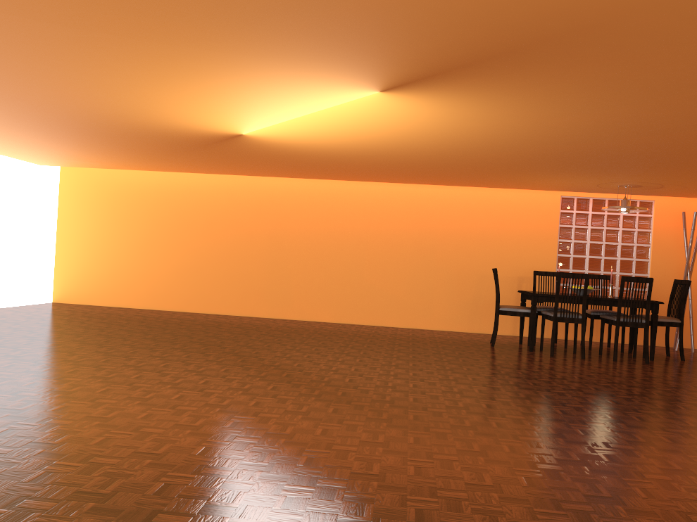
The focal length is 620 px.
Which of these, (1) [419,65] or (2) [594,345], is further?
(2) [594,345]

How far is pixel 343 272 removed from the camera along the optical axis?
773 centimetres

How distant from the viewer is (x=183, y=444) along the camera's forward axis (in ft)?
8.29

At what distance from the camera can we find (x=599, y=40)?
8.06ft

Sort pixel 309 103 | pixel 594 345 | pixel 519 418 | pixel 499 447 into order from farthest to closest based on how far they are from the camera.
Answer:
1. pixel 594 345
2. pixel 309 103
3. pixel 519 418
4. pixel 499 447

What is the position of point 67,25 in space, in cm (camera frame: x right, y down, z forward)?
(-120, -100, 267)

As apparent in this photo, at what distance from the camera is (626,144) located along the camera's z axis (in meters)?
4.36

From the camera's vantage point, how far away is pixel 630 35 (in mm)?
2390

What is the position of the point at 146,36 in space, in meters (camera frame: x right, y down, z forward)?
(-0.89, -0.98, 2.74)

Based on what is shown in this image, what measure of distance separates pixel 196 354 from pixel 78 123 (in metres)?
2.00

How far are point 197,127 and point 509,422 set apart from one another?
3071 millimetres

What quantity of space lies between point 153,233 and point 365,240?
106 inches

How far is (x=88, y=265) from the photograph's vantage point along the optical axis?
8048 millimetres

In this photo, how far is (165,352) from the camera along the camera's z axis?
4735mm

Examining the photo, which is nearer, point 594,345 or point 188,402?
point 188,402

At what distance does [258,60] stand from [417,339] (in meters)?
4.16

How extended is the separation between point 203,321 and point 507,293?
11.8 ft

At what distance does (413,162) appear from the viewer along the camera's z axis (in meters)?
5.67

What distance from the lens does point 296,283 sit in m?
7.78

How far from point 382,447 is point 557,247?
546 centimetres

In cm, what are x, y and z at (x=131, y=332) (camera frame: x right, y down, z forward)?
(-200, 66, 574)

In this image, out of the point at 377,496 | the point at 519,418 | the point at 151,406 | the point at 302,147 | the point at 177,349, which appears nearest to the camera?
the point at 377,496

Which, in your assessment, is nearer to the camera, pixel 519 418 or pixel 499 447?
pixel 499 447
